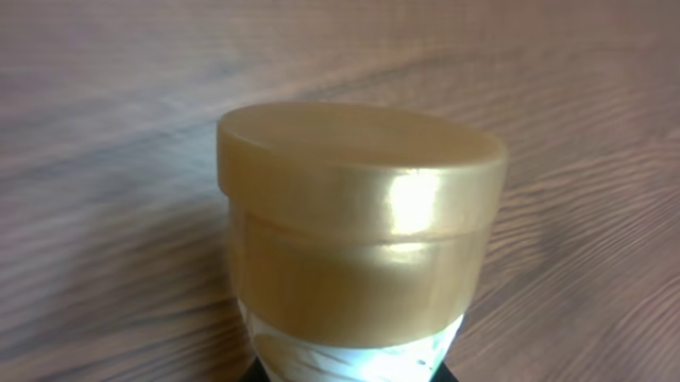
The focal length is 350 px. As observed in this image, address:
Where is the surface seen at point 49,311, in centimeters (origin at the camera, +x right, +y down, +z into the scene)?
(-12.9, 5.3, 15.1)

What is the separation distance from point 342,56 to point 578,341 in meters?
0.326

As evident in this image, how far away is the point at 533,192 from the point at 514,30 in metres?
0.152

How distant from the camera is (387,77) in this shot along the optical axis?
0.246 metres

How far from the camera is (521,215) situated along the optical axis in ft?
0.968

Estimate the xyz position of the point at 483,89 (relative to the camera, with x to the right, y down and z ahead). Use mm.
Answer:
(120, -86, 291)

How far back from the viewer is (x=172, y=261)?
174 millimetres

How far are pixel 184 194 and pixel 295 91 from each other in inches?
3.54

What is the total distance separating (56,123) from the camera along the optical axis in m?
0.159

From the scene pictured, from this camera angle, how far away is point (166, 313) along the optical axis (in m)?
0.170

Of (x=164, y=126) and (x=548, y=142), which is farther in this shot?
(x=548, y=142)

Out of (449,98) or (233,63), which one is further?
(449,98)

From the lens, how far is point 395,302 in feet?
0.200

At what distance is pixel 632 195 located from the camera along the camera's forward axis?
383 millimetres

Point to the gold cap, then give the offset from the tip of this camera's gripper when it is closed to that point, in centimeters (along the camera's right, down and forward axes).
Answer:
(361, 213), offset (0.4, -3.0, -3.7)

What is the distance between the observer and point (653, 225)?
39.8cm

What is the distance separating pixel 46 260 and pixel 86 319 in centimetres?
3.2

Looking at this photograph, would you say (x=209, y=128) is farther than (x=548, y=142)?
No
